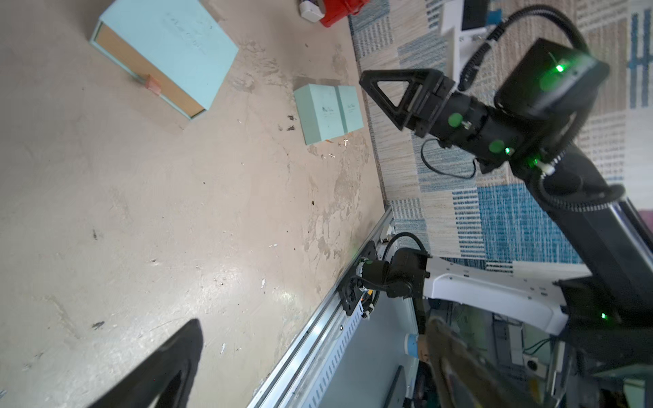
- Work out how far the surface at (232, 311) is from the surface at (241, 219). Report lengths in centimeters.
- 10.0 cm
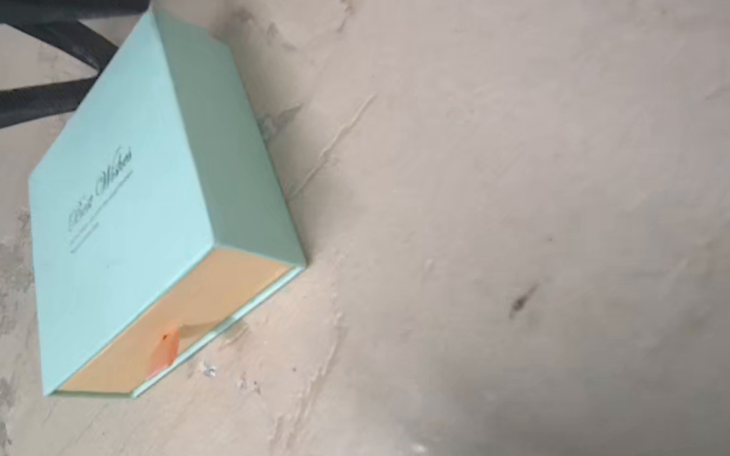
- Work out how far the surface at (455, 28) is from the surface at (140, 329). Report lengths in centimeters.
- 11.5 cm
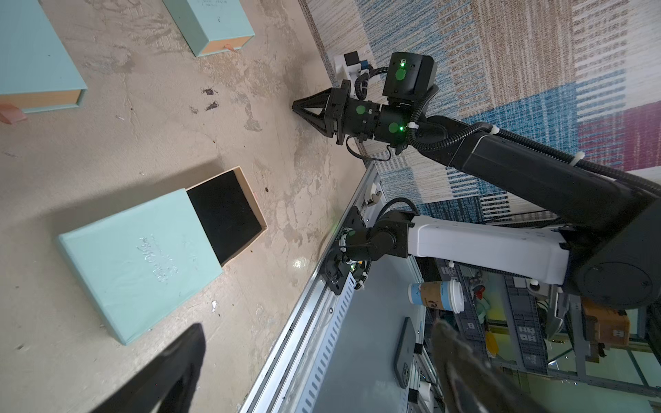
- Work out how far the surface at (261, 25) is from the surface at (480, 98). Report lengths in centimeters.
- 46.2 cm
